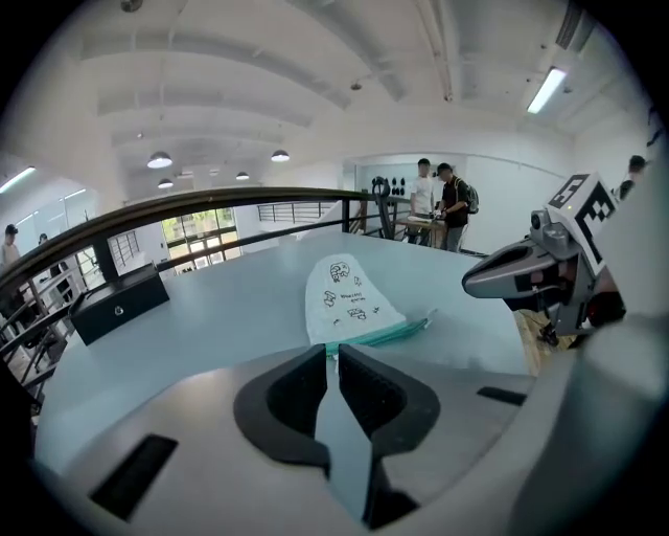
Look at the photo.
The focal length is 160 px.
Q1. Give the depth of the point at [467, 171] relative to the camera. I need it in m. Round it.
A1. I'd say 2.7 m.

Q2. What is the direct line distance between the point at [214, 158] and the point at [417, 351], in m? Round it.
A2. They're about 6.6 m apart.

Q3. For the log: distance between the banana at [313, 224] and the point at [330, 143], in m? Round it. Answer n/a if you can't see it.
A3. n/a

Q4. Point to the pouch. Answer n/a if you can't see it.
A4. [350, 303]

